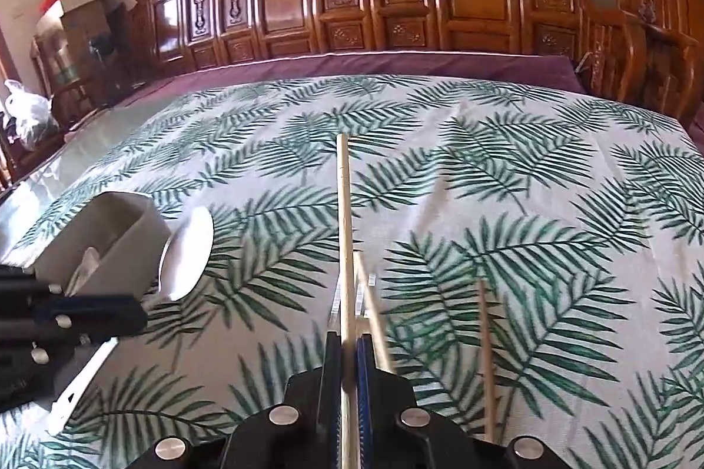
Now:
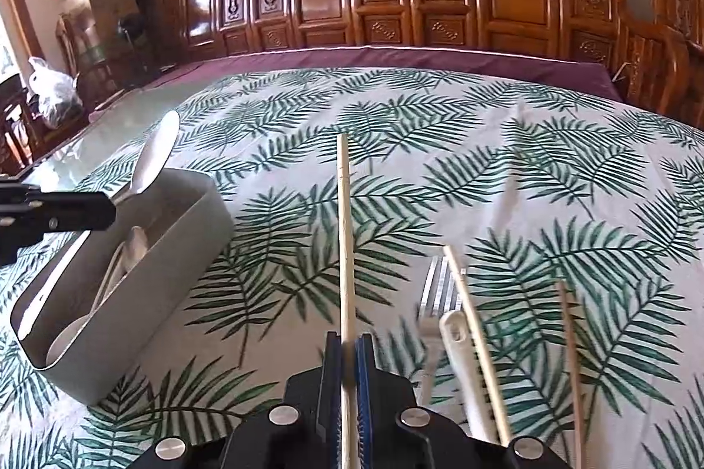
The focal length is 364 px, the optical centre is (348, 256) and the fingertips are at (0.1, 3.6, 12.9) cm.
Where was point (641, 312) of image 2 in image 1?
[574, 308]
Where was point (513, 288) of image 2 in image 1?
[429, 289]
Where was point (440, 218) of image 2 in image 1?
[363, 223]
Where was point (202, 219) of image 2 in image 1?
[140, 238]
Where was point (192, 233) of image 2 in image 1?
[132, 252]
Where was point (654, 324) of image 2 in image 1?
[588, 320]
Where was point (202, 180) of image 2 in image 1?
[143, 202]
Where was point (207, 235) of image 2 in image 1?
[145, 253]
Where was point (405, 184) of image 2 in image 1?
[333, 192]
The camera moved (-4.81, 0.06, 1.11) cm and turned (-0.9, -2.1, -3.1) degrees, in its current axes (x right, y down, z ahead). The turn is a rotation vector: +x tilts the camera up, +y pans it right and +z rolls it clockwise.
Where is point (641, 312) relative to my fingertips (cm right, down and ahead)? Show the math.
Same point in image 1: (574, 308)
Lens distortion: too large to triangulate
Depth by eye ≈ 18.5 cm
Right of the camera ≈ 20.0 cm
Down from the camera ≈ 3.8 cm
From the fingertips = (right, down, depth) − fingertips = (20.0, 3.8, 18.5) − (0.1, 3.6, 12.9) = (19.9, 0.2, 5.6) cm
Is that point where the fingertips would close? no
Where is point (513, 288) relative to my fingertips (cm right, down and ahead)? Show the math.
Same point in image 1: (429, 289)
Lens distortion: too large to triangulate
Depth by eye ≈ 22.1 cm
Right of the camera ≈ 10.9 cm
Down from the camera ≈ 2.1 cm
From the fingertips = (right, down, depth) − fingertips = (10.9, 2.1, 22.1) − (0.1, 3.6, 12.9) = (10.8, -1.5, 9.2) cm
Is that point where the fingertips would close? no
